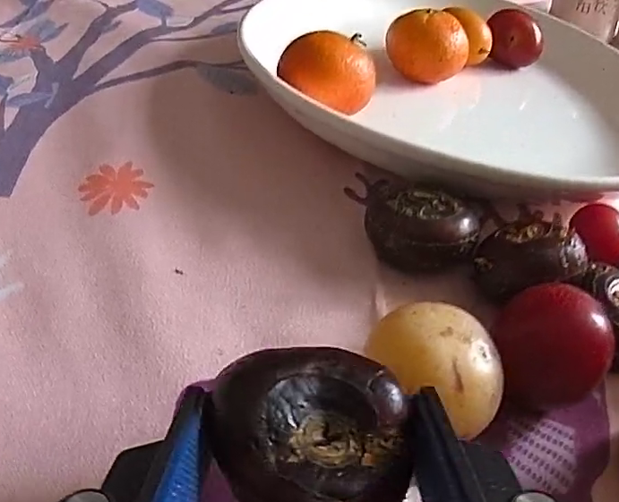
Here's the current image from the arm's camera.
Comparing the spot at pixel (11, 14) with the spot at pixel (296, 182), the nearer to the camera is the spot at pixel (296, 182).
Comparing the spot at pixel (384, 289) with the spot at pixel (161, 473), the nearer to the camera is the spot at pixel (161, 473).
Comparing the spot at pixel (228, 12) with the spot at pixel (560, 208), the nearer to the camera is the spot at pixel (560, 208).
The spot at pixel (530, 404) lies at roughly fifteen centimetres from the camera.
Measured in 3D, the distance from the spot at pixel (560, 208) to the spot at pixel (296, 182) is twelve centimetres.
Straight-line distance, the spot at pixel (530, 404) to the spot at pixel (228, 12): thirty-five centimetres.
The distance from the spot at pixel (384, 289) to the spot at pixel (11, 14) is thirty-nine centimetres.
